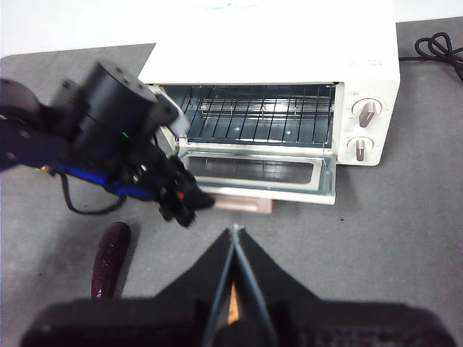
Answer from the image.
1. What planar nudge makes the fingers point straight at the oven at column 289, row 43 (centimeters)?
right: 7.6 cm, then up: 7.5 cm
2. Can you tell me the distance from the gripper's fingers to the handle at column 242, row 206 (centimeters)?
39.6 cm
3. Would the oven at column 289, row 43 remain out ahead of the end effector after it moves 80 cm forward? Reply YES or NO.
NO
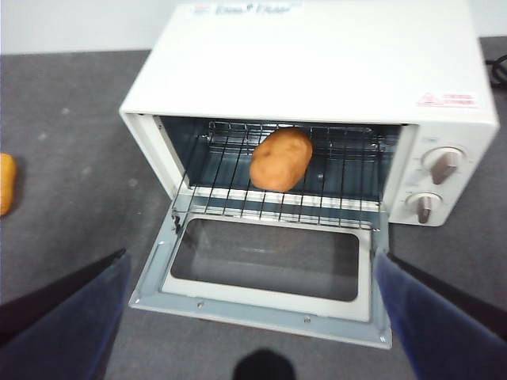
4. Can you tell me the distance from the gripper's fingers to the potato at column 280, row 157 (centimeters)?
27.6 cm
